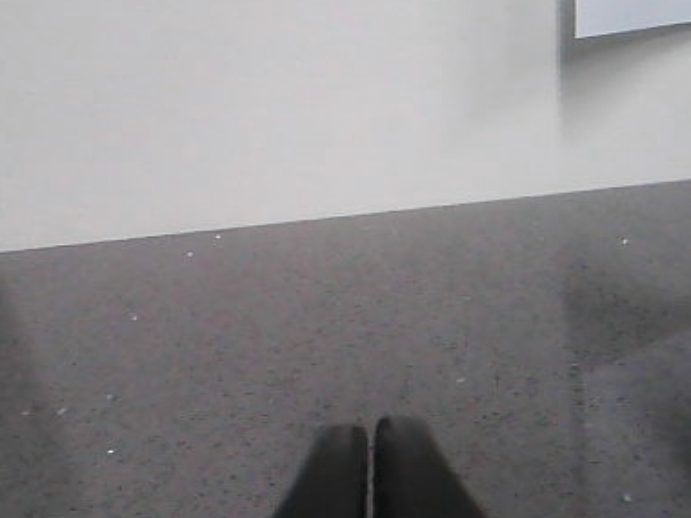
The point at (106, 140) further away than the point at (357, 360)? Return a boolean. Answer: True
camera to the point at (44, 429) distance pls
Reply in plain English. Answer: The depth of the point at (44, 429) is 373 millimetres.
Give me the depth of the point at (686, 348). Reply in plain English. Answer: The camera is separated from the point at (686, 348) by 386 millimetres.
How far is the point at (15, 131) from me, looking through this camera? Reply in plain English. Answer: From the lens, the point at (15, 131) is about 625 millimetres away.
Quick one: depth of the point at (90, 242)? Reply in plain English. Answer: The range from the camera to the point at (90, 242) is 636 millimetres.
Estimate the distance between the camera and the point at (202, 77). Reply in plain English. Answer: The point at (202, 77) has a depth from the camera of 615 millimetres.
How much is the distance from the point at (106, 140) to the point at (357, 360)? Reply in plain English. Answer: The vector from the point at (106, 140) to the point at (357, 360) has a length of 309 millimetres.
